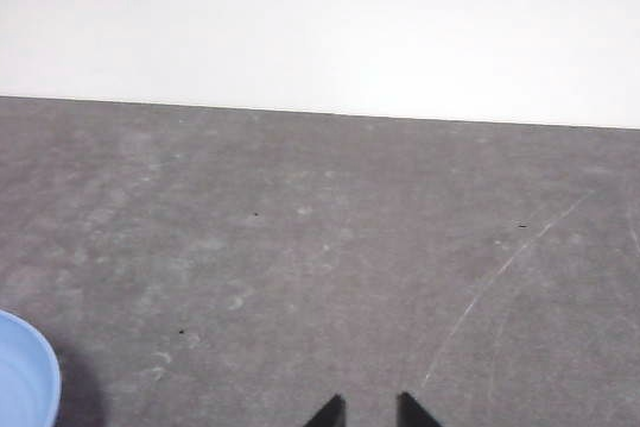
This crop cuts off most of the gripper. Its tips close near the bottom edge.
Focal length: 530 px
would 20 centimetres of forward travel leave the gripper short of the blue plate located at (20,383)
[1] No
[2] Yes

[1]

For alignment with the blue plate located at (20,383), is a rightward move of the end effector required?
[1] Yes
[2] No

[2]

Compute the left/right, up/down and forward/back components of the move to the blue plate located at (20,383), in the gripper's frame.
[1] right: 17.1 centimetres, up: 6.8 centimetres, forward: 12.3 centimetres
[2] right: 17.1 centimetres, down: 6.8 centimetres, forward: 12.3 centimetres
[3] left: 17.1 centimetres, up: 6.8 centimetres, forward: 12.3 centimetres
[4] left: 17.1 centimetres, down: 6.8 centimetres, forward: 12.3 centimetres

[4]

